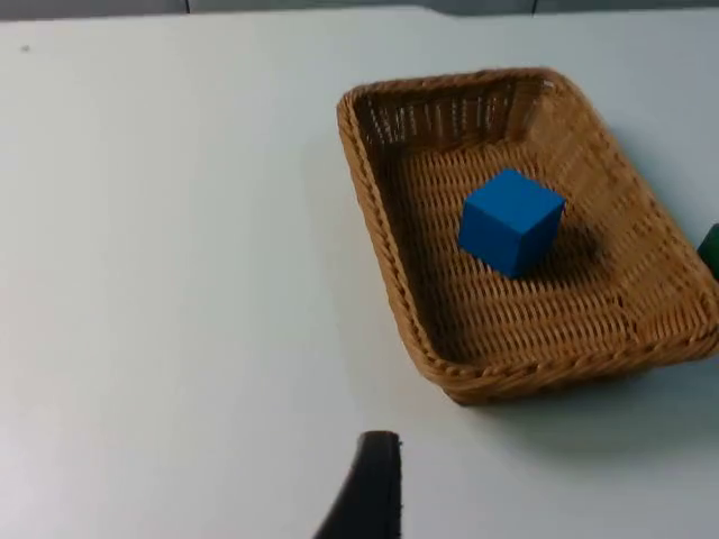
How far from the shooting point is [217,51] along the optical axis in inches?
27.89

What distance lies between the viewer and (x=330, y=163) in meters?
0.600

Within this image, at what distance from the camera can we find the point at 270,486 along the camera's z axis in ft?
1.355

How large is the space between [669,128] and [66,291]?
1.751 ft

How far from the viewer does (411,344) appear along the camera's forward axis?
401 mm

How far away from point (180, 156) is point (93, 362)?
0.213 meters

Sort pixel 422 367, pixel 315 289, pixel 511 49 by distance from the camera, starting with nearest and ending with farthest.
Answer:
pixel 422 367 → pixel 315 289 → pixel 511 49

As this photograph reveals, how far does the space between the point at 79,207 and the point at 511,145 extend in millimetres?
366

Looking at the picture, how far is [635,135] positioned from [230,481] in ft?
1.527

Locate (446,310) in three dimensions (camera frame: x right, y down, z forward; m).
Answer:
(0.059, 0.020, 0.485)

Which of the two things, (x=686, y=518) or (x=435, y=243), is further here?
(x=435, y=243)

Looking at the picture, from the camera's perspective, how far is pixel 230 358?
0.470 m

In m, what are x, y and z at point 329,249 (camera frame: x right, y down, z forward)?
(-0.026, -0.025, 0.535)

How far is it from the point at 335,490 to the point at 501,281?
19.4 centimetres

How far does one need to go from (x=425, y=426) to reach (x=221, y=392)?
0.134 m

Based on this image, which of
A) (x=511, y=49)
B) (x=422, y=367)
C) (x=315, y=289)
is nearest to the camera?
(x=422, y=367)

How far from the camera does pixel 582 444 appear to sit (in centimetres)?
43.4

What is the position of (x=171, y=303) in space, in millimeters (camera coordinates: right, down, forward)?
(-139, 16, 499)

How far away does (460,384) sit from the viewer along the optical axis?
38.4 centimetres

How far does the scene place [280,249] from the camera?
53.4 cm

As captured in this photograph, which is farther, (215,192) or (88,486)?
(215,192)

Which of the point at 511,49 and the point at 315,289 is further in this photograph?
the point at 511,49

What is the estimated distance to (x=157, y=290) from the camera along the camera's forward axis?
0.507 metres
